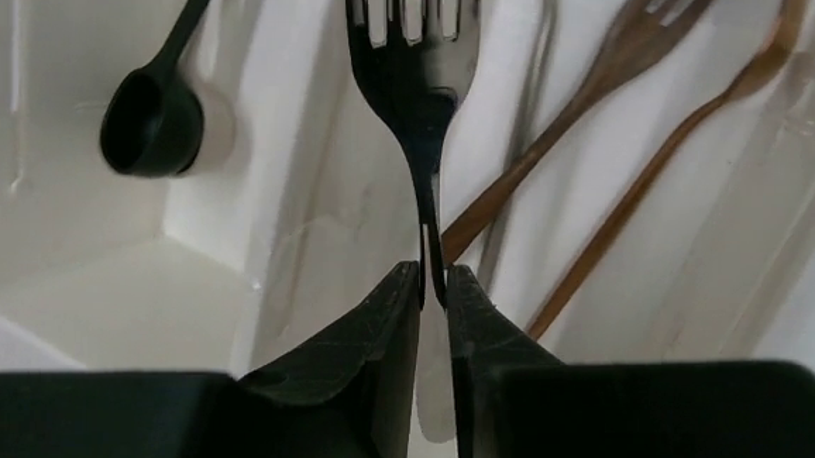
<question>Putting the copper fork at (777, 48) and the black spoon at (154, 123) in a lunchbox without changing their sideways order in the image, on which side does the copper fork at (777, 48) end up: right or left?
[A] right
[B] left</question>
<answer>[A] right</answer>
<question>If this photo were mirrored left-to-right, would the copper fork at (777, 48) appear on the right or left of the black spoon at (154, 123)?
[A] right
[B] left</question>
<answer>[B] left</answer>
